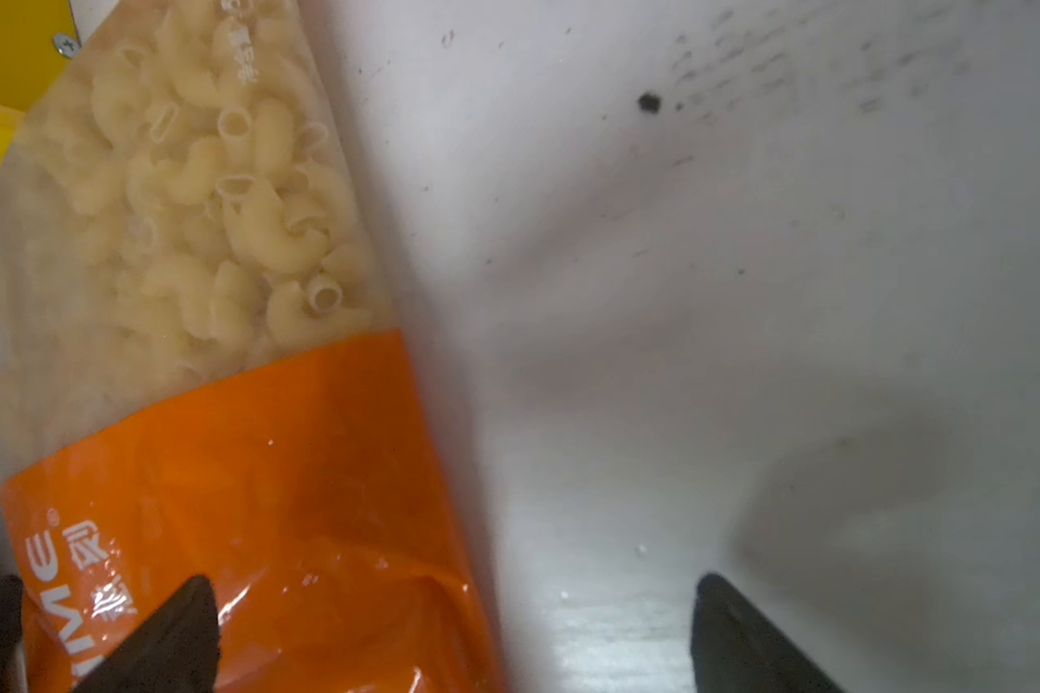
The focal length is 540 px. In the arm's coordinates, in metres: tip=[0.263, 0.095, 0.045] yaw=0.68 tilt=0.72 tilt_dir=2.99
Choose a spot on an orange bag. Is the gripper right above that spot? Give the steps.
Orange bag: pixel (199, 406)
Where the gripper would land: (531, 540)
Error right in the image: about -0.065 m
Error up in the image: about 0.028 m
Image right, in the arm's axes = (cos(yaw), sin(yaw)) = (cos(0.68), sin(0.68)) = (0.778, 0.629)
Image up, in the arm's axes = (-sin(yaw), cos(yaw)) = (-0.629, 0.778)
Move = error right * image right + error up * image up = -0.065 * (0.778, 0.629) + 0.028 * (-0.629, 0.778) = (-0.068, -0.019) m
New position = tip + move = (0.263, 0.095) + (-0.068, -0.019) = (0.195, 0.076) m
Length of the move = sqrt((-0.068)^2 + (-0.019)^2) = 0.071 m
Lined up (within 0.02 m)? 0.071 >= 0.02, so no
